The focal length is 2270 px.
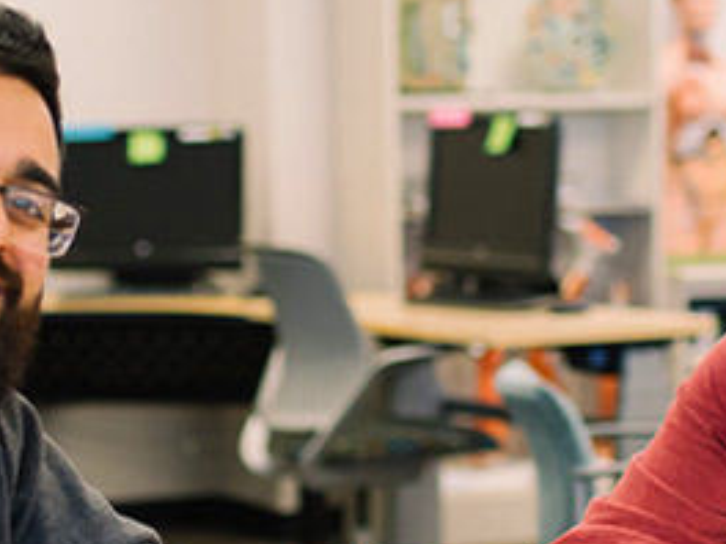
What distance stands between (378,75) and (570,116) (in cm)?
85

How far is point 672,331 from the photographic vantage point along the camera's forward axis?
5172 mm

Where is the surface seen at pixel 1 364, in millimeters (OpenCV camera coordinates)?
(-225, 57, 1411)

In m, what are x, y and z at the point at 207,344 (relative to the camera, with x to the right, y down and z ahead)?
(-0.41, 0.19, 6.05)

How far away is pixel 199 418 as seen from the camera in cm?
675

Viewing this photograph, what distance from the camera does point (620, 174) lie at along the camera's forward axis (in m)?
6.78

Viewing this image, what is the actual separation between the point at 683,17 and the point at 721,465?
5.28 metres

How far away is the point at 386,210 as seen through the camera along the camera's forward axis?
20.5 ft

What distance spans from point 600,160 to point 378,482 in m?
2.22

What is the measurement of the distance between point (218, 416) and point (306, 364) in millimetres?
1581

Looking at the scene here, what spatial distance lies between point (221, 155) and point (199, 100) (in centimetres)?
58

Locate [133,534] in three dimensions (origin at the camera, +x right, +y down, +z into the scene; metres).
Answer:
(-0.18, 0.20, 1.73)

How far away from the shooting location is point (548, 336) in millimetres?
4950

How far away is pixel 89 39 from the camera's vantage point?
21.5ft

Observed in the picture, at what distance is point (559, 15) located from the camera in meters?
6.62

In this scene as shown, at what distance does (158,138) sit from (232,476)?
3.82 feet

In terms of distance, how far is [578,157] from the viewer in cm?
684

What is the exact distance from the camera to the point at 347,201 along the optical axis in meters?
6.47
